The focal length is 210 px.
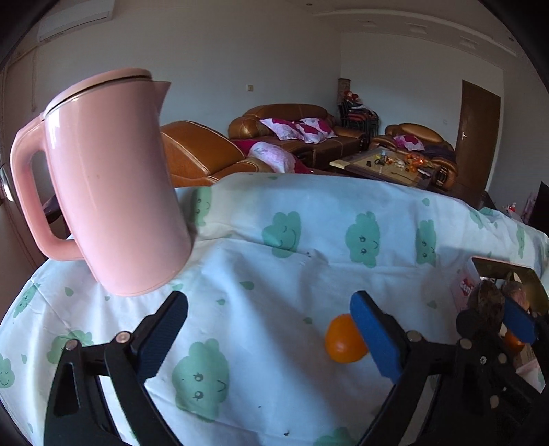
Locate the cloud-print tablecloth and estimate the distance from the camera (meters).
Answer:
[309, 240], 0.238 meters

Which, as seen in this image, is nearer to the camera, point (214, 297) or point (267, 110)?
point (214, 297)

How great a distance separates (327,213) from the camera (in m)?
0.23

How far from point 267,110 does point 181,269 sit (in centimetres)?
264.9

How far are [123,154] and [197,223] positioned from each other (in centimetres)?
14.7

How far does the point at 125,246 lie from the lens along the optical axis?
164 millimetres

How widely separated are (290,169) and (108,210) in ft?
3.87

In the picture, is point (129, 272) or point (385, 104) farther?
point (385, 104)

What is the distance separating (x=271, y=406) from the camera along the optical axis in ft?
0.35

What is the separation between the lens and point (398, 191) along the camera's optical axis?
233 mm

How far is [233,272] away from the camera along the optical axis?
200 mm

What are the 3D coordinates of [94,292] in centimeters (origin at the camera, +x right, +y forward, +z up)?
(-20.8, 18.0, -7.0)

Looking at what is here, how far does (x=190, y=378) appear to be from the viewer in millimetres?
120

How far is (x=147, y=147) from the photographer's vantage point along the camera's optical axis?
0.15 metres

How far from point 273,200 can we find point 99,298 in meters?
0.24

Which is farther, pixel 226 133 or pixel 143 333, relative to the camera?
pixel 226 133

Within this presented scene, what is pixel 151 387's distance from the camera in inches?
4.26

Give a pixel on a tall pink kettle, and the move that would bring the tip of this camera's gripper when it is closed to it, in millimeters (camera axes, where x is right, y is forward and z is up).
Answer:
(112, 191), offset (-129, 6, 70)

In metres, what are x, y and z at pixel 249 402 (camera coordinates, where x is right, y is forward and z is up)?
(-0.013, 0.110, -0.115)
